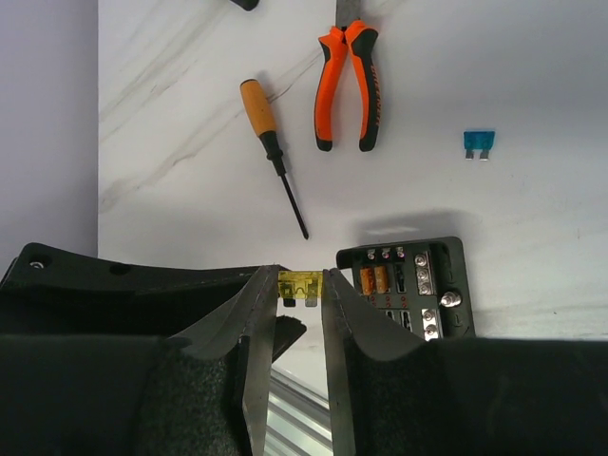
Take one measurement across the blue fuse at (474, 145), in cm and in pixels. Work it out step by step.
Actual span ≈ 1.7 cm
Opposite edges: (465, 145), (492, 145)
Apparent span = 492 - 465 = 27 px
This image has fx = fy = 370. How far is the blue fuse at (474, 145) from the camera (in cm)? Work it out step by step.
Distance from the camera = focal length * actual span / apparent span = 370 * 1.7 / 27 = 23.3 cm
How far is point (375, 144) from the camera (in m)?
0.297
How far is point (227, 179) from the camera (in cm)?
41.1
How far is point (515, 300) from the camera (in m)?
0.245
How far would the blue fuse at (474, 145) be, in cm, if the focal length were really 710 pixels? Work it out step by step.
Distance from the camera = focal length * actual span / apparent span = 710 * 1.7 / 27 = 44.7 cm
